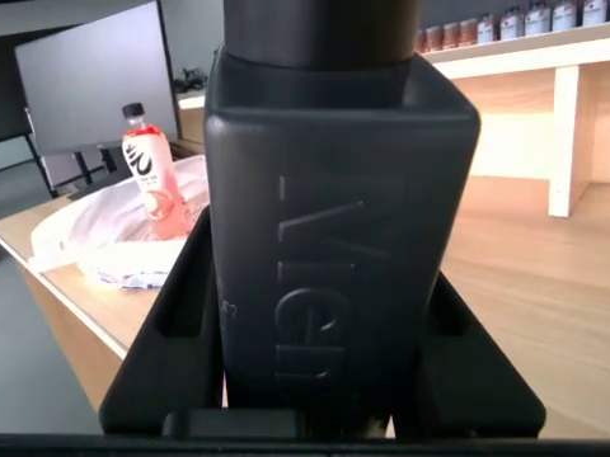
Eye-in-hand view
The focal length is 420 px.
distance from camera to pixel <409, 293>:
69 mm
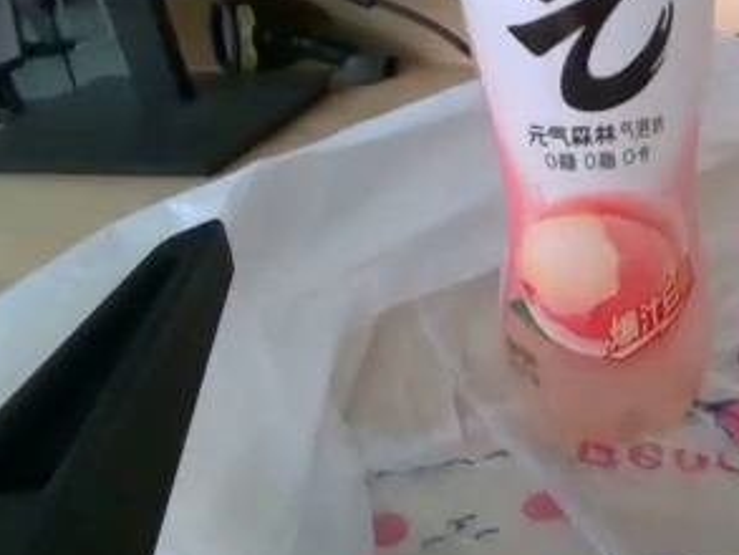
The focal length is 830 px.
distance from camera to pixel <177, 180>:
531 mm
